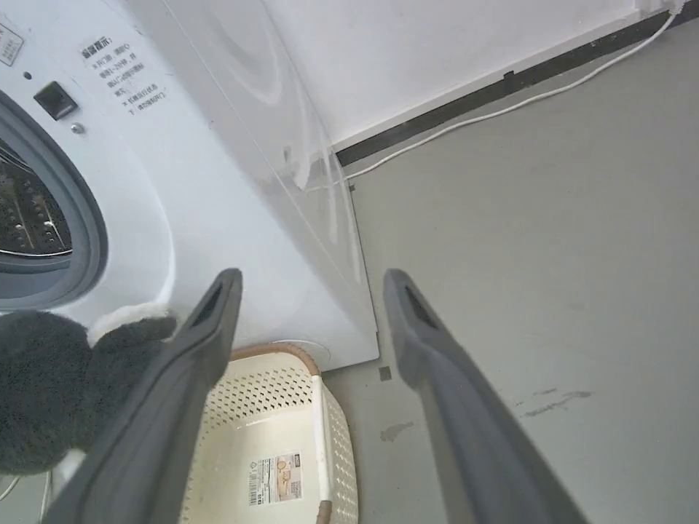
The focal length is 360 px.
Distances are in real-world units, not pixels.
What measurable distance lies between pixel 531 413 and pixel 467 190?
1.309 feet

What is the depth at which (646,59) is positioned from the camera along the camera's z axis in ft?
2.348

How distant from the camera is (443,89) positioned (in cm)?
76.8

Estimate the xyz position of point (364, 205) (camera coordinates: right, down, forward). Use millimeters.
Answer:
(30, -124, 781)

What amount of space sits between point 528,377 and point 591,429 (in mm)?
78

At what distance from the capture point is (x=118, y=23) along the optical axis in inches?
7.22

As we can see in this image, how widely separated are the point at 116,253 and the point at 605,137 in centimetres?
76.6

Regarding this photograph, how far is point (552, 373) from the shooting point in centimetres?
45.7

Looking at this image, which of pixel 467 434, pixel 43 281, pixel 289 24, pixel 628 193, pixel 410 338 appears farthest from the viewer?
pixel 289 24

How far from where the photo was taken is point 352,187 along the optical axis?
0.841 m

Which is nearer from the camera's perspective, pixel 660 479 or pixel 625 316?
pixel 660 479

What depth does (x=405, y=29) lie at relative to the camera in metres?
0.676

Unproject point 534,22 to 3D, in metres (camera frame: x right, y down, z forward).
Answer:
(0.349, -0.454, 0.702)

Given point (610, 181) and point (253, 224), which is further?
point (610, 181)

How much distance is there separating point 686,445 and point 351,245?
449 mm

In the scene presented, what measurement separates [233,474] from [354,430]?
0.191m

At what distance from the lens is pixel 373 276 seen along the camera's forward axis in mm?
649

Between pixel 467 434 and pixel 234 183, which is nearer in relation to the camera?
pixel 467 434

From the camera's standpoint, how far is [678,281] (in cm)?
47.1

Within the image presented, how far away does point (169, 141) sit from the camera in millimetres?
238

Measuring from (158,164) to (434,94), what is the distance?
0.674 m

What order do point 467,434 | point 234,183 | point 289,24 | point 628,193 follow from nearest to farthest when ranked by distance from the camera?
point 467,434 → point 234,183 → point 628,193 → point 289,24

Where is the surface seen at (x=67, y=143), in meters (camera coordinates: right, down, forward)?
(-0.220, -0.093, 0.247)
